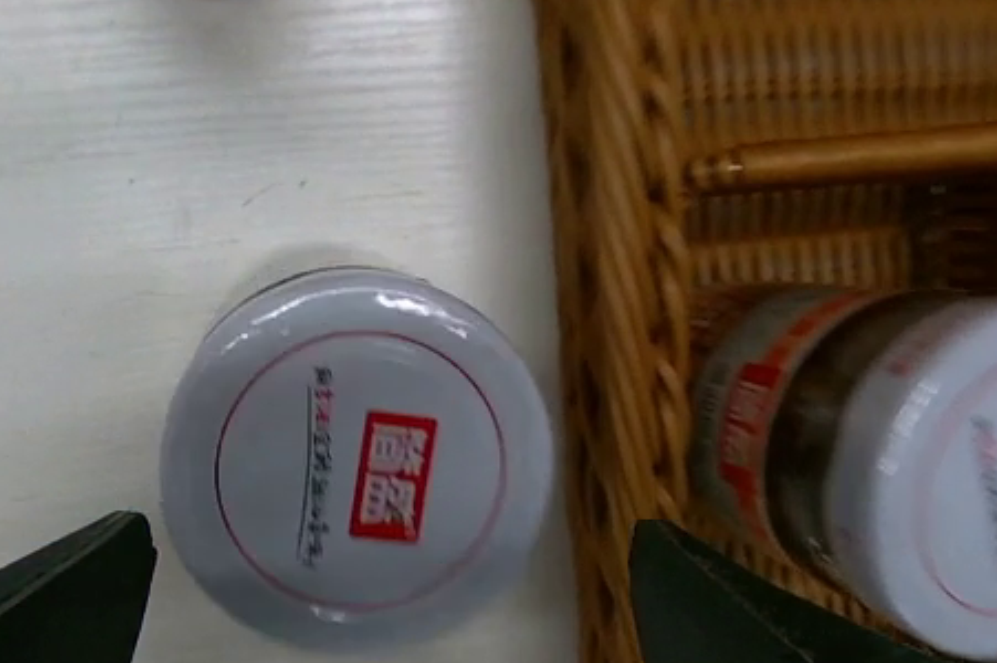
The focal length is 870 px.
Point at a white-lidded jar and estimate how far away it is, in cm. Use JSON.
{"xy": [357, 454], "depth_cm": 13.2}
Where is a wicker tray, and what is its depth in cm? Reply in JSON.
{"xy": [611, 343], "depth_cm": 17.3}
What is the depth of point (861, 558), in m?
0.142
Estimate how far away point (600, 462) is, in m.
0.205
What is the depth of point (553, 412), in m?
0.237
